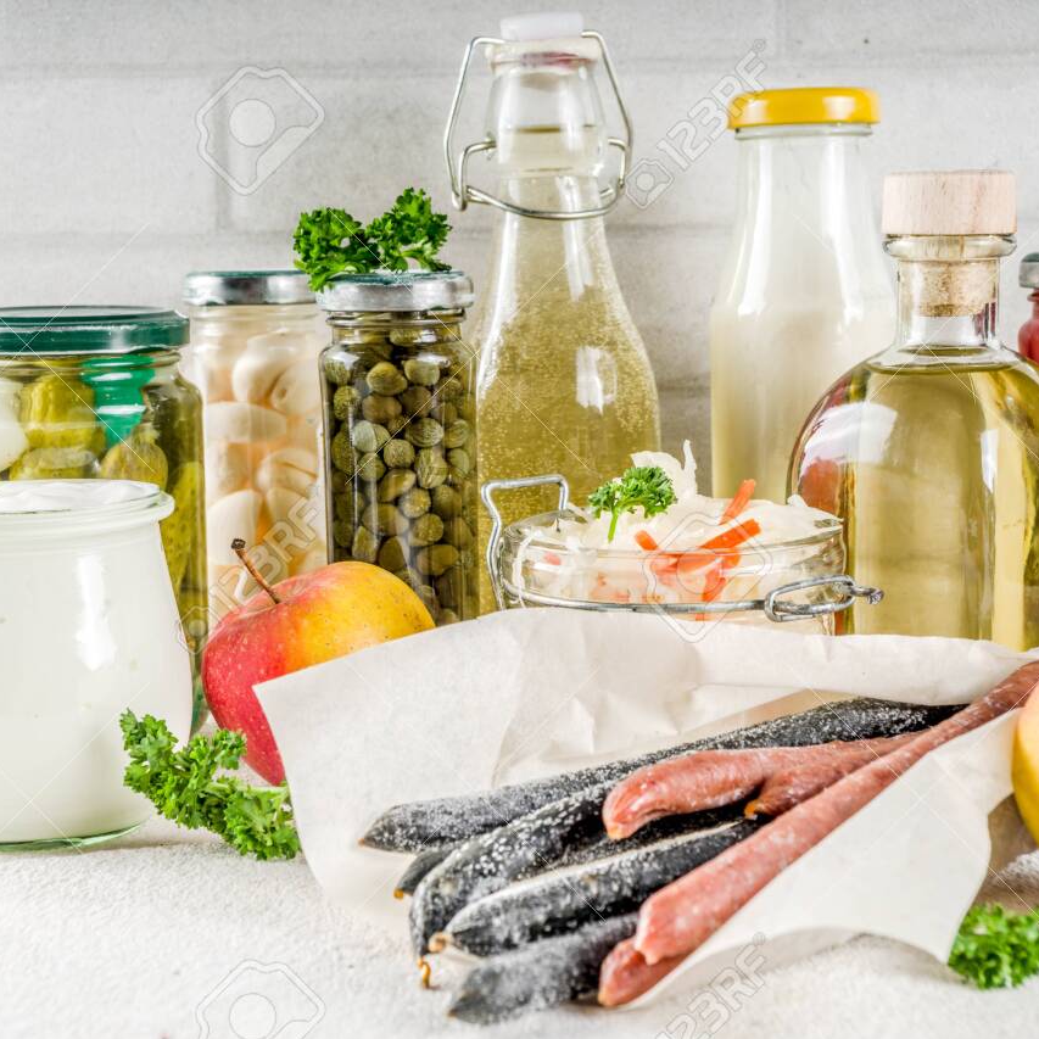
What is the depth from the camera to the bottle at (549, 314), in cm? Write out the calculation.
Edge pixels: (579, 16), (483, 611)
Actual size across the view ≈ 18.3 cm
Size in pixels = √((579 − 483)² + (611 − 16)²) = 603 px
Focal length ≈ 2420 px
Depth = focal length × actual size / size in pixels = 2420 × 18.3 / 603 = 73.4 cm
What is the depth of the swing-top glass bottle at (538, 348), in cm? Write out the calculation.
Edge pixels: (579, 16), (478, 608)
Actual size across the view ≈ 18.2 cm
Size in pixels = √((579 − 478)² + (608 − 16)²) = 601 px
Depth = focal length × actual size / size in pixels = 2420 × 18.2 / 601 = 73.3 cm
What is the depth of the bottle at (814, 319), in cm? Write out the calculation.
Edge pixels: (784, 87), (784, 498)
Actual size across the view ≈ 12.5 cm
Size in pixels = 498 − 87 = 411 px
Depth = focal length × actual size / size in pixels = 2420 × 12.5 / 411 = 73.6 cm
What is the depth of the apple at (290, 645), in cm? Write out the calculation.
Edge pixels: (416, 592), (247, 766)
Actual size across the view ≈ 5.8 cm
Size in pixels = √((416 − 247)² + (766 − 592)²) = 243 px
Depth = focal length × actual size / size in pixels = 2420 × 5.8 / 243 = 57.8 cm
